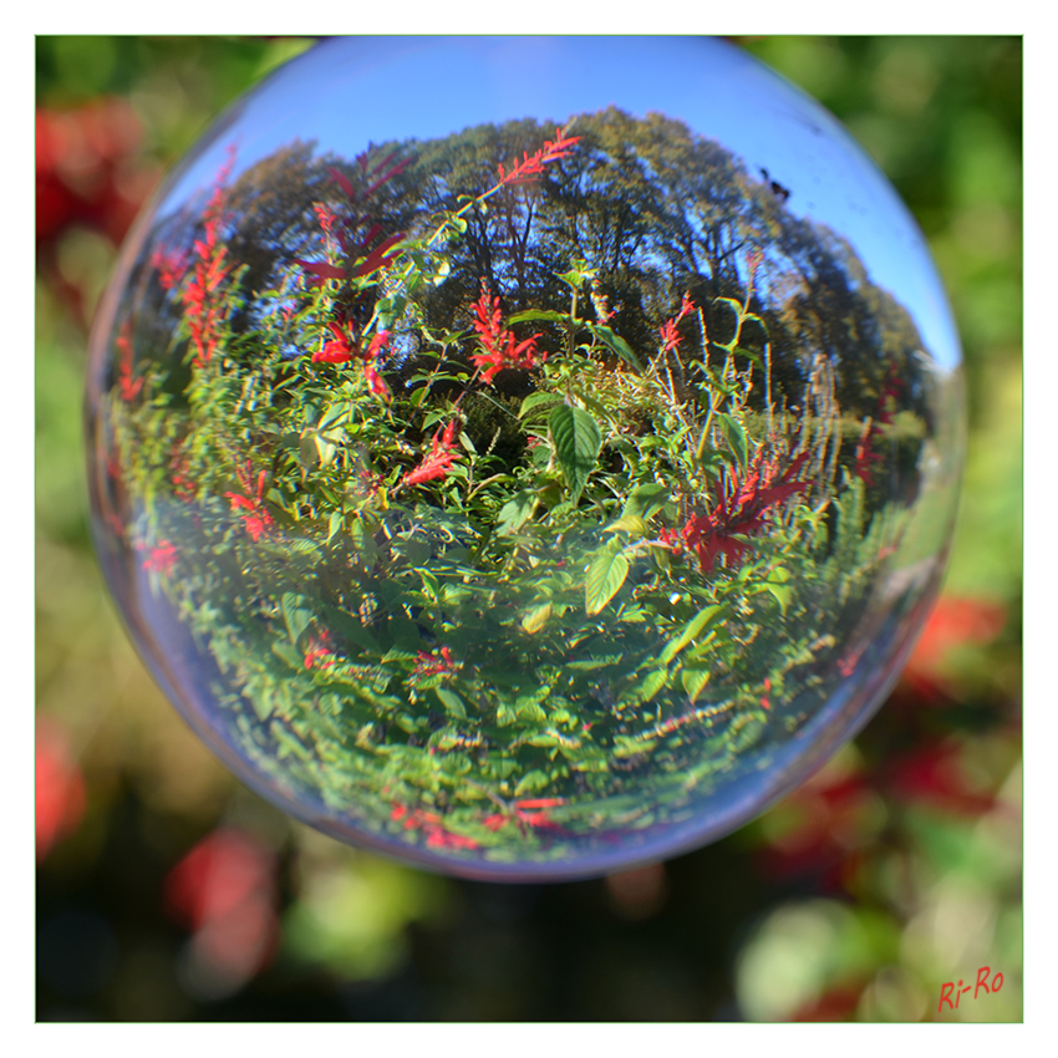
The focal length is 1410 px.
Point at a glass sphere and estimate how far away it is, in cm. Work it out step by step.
Location: (523, 442)
Edge pixels: (93, 454), (959, 436)
Size in the image = √((959 − 93)² + (454 − 436)²) = 866 px
Real size ≈ 8.0 cm
Distance from the camera = focal length × real size ÷ size in the image = 1410 × 8.0 ÷ 866 = 13.0 cm
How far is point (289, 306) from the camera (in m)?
0.126
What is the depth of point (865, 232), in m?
0.138
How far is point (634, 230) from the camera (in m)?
0.124
